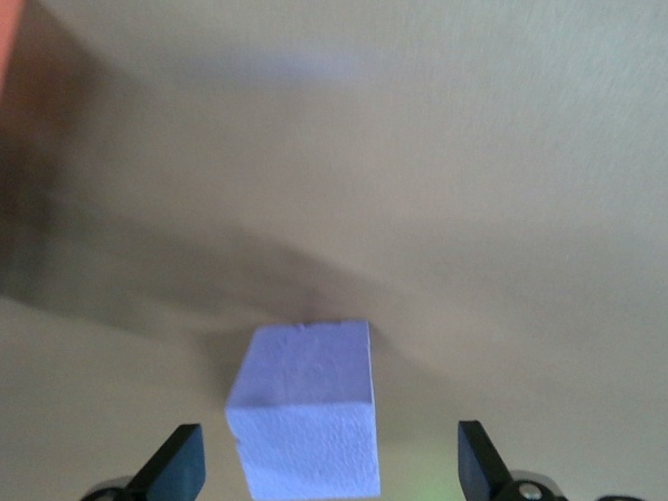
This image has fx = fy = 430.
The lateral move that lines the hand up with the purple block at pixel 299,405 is 1.3 centimeters left.
